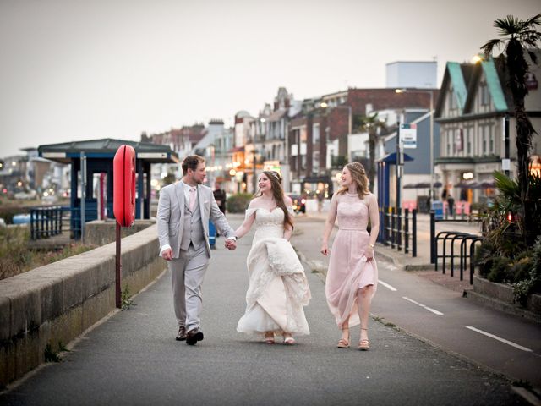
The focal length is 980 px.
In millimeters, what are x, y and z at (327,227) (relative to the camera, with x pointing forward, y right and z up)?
(11203, 652, -285)

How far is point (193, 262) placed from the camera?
10586 millimetres

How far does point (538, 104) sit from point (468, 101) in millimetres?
6479

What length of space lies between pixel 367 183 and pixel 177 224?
85.0 inches

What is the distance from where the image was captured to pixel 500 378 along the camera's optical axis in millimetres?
8516

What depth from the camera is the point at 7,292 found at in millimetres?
8078

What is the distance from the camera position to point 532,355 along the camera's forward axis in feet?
34.9

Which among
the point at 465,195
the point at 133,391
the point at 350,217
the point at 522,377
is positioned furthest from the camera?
the point at 465,195

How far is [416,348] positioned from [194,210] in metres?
2.82

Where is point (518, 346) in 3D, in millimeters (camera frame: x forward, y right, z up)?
(11430, 2892, -1670)

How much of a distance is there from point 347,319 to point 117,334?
2579 mm

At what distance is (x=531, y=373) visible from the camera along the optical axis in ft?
30.4

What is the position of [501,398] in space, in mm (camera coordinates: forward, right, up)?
(7562, 1783, -1509)

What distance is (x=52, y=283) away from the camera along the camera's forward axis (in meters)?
9.24

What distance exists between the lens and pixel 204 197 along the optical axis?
35.1ft

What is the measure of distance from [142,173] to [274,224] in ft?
73.9

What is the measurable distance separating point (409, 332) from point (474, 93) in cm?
6346

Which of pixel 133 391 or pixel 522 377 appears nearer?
pixel 133 391

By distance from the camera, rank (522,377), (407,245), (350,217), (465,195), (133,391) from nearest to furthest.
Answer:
(133,391) < (522,377) < (350,217) < (407,245) < (465,195)

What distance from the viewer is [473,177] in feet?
241

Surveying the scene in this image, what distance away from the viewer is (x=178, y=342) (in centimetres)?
1050

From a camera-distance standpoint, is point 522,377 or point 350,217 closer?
point 522,377

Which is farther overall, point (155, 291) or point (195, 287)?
point (155, 291)
